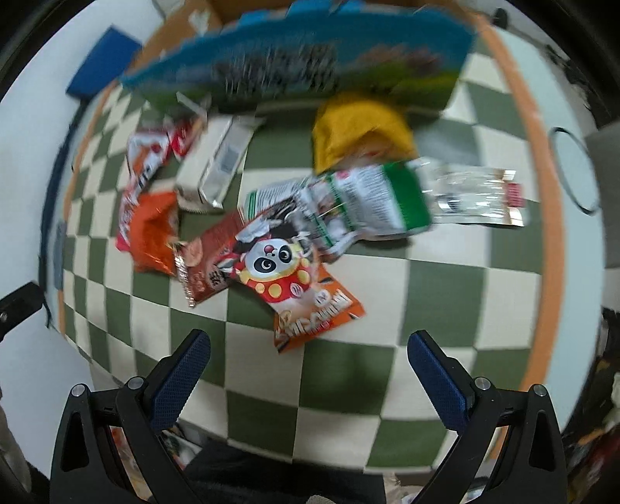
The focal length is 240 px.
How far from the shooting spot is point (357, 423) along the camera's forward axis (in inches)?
7.36

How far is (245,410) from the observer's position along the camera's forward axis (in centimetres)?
20.9

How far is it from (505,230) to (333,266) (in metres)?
0.172

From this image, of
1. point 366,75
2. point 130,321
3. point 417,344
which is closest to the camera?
point 417,344

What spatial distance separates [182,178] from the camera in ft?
0.675

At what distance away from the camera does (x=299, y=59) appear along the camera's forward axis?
5.93 inches

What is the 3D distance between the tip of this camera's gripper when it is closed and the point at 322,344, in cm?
7.8

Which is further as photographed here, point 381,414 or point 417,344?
point 381,414

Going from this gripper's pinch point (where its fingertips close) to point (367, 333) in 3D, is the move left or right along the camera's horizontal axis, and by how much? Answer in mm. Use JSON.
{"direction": "right", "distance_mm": 49}

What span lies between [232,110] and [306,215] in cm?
17.5

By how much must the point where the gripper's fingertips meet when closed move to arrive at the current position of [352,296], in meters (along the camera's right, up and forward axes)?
(0.035, 0.010, 0.062)

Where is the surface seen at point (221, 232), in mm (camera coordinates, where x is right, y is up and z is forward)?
(-81, 29, 215)

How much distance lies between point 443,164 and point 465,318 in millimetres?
141

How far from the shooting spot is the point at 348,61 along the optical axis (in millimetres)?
147

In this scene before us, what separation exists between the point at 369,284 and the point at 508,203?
0.548ft

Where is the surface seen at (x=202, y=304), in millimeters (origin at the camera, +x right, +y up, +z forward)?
(-107, -42, 223)

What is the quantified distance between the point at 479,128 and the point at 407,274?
7.20 inches

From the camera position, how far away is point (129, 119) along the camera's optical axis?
0.280 metres

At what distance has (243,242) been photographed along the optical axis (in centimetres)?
19.1

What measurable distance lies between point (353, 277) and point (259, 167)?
0.452ft

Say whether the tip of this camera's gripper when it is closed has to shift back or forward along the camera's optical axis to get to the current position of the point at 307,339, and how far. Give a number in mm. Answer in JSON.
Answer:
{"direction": "forward", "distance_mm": 69}

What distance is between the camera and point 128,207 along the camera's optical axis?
0.815 feet

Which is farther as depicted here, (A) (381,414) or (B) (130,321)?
(B) (130,321)

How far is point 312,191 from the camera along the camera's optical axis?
17.8 cm

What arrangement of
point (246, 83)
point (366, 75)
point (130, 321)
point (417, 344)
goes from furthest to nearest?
point (130, 321) → point (246, 83) → point (366, 75) → point (417, 344)

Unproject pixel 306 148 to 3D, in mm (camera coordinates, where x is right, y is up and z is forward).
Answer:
(-1, 109, 210)
